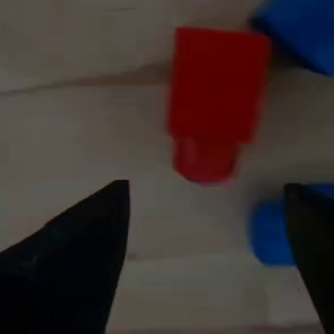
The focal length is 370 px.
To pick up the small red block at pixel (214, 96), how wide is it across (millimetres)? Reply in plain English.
Roughly 31mm.
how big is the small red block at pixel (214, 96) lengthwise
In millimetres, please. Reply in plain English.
55mm end to end.
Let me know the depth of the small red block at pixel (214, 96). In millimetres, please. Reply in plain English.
That's 125mm.
